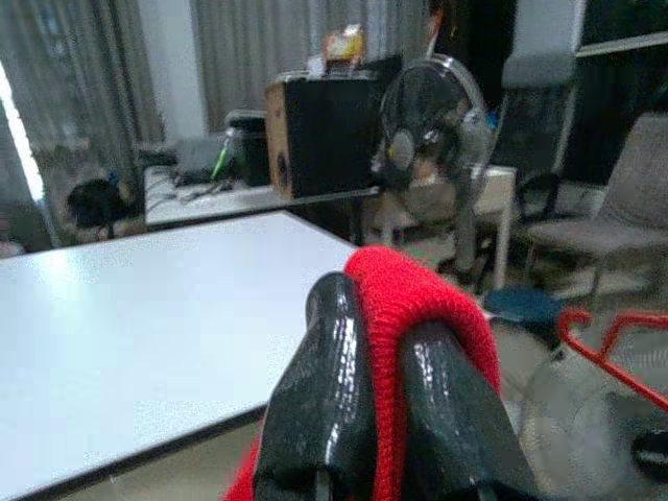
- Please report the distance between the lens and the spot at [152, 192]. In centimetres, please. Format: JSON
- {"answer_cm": 132.9}
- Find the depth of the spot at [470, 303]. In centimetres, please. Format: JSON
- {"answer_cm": 7.4}
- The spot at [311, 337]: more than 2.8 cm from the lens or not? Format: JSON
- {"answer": true}
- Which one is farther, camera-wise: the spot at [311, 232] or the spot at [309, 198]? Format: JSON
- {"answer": "spot at [309, 198]"}
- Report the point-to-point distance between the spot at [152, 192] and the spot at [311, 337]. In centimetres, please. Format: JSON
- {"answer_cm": 140.0}
